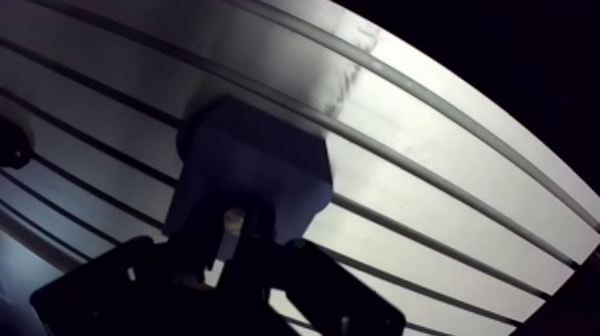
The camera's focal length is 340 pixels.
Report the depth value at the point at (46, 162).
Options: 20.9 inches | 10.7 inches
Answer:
10.7 inches
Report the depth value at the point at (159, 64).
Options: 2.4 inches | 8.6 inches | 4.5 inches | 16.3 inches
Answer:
8.6 inches
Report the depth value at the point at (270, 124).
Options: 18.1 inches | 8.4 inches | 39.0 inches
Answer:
8.4 inches
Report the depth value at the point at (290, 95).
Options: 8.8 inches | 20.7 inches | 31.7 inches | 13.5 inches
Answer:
8.8 inches
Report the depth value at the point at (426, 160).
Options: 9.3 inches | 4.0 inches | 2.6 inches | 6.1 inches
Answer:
9.3 inches
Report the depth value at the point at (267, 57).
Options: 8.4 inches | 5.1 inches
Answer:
8.4 inches
